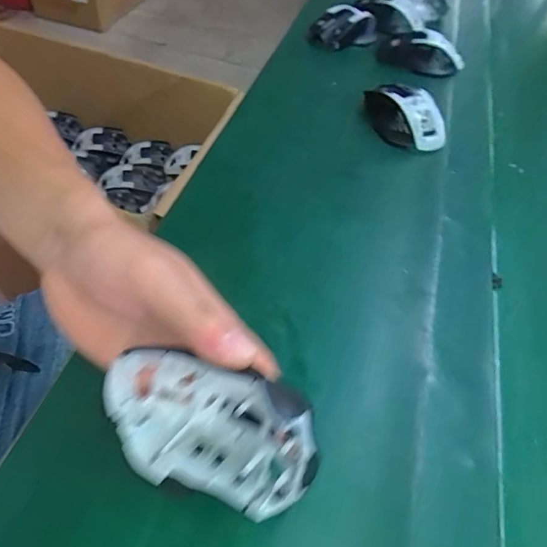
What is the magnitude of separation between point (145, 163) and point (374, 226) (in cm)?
58.9

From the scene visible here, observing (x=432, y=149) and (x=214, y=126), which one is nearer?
(x=432, y=149)

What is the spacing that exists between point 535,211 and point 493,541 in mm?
1153

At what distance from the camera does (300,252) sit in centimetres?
38.9

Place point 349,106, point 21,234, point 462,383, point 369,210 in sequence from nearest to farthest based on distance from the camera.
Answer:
point 21,234 → point 462,383 → point 369,210 → point 349,106

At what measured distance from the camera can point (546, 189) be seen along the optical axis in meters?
1.11

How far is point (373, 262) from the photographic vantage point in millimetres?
374

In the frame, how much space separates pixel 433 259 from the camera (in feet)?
1.23

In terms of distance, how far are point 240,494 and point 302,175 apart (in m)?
0.34

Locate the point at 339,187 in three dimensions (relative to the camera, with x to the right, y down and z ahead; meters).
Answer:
(0.069, -0.090, 0.448)

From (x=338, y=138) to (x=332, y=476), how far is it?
0.36 m

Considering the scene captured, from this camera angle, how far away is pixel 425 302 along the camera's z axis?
1.153 feet

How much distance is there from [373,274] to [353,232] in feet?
0.18

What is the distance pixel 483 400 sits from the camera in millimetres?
307

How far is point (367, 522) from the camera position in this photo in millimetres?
259

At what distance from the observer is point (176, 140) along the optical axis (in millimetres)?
853

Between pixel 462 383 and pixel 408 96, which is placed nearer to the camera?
pixel 462 383

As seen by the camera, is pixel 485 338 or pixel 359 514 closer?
pixel 359 514

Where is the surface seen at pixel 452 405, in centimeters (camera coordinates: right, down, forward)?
(12.5, 9.3, 30.2)

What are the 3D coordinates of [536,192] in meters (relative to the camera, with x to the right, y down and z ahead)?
(0.700, -0.216, 1.136)

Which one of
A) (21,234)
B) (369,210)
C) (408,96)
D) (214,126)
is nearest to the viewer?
(21,234)

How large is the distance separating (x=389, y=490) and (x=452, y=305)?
0.16 metres

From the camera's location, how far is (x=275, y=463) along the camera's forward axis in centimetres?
21.4
